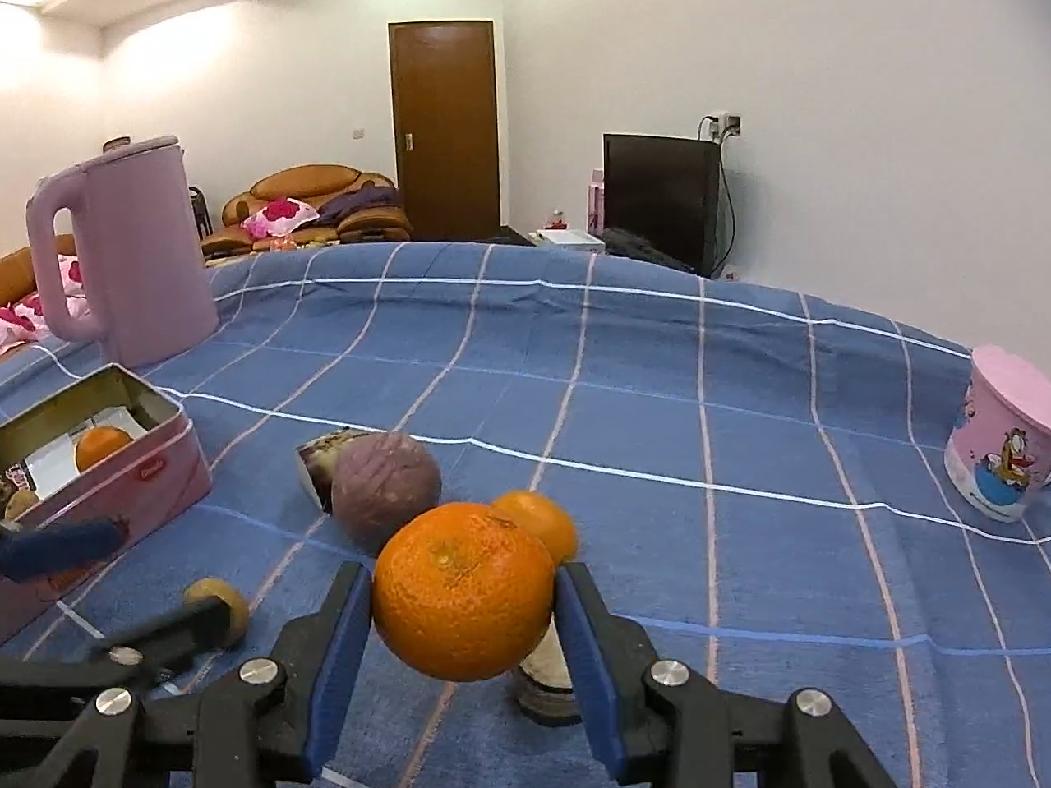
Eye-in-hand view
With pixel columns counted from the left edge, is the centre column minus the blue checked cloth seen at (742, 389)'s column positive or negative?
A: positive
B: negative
B
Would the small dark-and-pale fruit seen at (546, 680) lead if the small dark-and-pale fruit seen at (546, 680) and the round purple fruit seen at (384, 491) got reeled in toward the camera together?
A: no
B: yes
B
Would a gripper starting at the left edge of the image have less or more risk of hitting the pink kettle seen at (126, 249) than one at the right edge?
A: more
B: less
A
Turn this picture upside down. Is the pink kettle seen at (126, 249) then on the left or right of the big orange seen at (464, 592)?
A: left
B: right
B
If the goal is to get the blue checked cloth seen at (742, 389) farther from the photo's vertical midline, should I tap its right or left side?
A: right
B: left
B
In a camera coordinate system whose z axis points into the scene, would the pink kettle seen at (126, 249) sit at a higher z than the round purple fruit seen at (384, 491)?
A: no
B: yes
B
